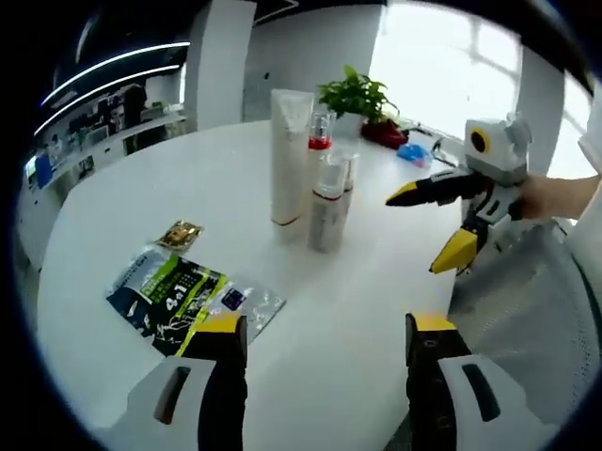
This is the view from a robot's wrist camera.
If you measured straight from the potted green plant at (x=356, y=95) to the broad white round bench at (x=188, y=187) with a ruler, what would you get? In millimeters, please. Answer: Just about 839mm.
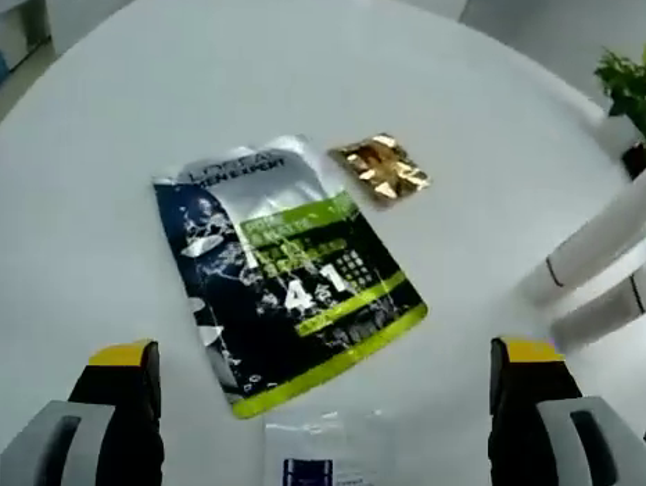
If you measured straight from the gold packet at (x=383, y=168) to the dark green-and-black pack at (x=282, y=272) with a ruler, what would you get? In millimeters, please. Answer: Just about 114mm.
